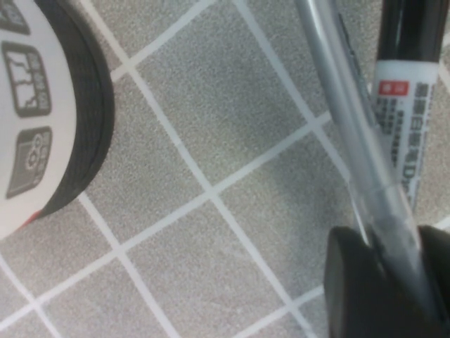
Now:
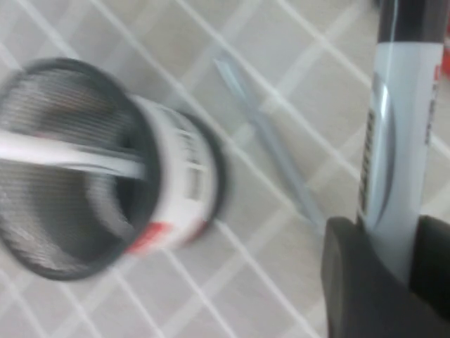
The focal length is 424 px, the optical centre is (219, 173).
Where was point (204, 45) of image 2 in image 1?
out of view
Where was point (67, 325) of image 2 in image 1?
out of view
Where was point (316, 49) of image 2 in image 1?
out of view
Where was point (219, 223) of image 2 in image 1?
[79, 194]
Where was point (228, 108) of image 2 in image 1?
out of view
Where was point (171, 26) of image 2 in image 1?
out of view
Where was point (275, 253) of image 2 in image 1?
[174, 254]
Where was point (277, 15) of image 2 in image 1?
out of view
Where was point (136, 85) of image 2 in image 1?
out of view
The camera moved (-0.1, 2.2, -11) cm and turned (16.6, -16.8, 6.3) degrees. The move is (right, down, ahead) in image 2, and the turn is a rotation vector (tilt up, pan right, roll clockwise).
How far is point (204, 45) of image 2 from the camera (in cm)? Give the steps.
In image 1: out of view, so can't triangulate
Depth: about 26.5 cm
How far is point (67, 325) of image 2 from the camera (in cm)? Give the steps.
In image 1: out of view, so can't triangulate
Depth: about 29.5 cm
